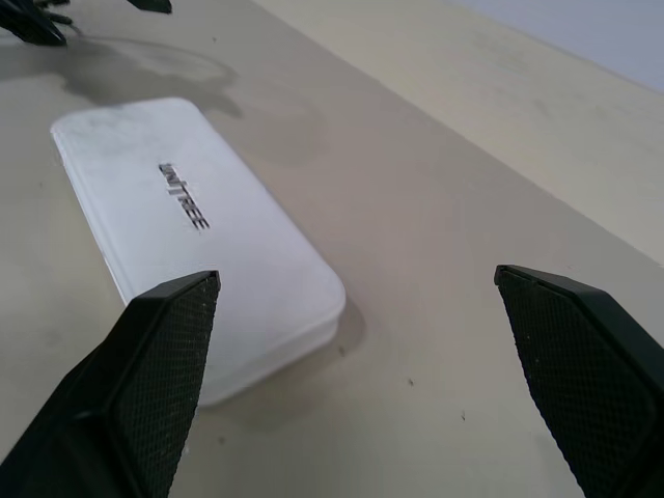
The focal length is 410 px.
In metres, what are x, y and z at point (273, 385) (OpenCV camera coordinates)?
(-0.024, 0.060, 0.180)

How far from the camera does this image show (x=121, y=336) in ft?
0.213

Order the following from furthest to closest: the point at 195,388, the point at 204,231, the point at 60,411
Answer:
the point at 204,231
the point at 195,388
the point at 60,411

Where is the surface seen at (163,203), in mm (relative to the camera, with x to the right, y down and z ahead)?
(-87, -24, 217)

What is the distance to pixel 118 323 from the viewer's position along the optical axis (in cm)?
6.8

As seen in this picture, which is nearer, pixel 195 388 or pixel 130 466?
pixel 130 466

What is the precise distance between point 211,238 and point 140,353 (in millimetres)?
149

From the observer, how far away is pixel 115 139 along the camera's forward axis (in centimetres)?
24.9

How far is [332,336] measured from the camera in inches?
8.00

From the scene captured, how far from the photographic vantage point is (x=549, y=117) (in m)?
0.446

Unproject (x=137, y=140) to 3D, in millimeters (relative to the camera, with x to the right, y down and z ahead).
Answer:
(-117, -67, 251)

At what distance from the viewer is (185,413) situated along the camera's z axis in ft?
0.254

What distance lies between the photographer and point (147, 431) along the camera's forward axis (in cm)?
6.3

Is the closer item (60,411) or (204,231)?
(60,411)

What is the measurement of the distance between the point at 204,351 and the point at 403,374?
0.397ft

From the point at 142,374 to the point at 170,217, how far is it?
163 mm

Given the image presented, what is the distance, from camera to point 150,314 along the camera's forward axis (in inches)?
2.75

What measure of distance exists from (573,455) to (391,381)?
0.388 feet

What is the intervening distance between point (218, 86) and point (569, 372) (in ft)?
1.194

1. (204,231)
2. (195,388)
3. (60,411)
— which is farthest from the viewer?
(204,231)

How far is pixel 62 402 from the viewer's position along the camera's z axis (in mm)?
56
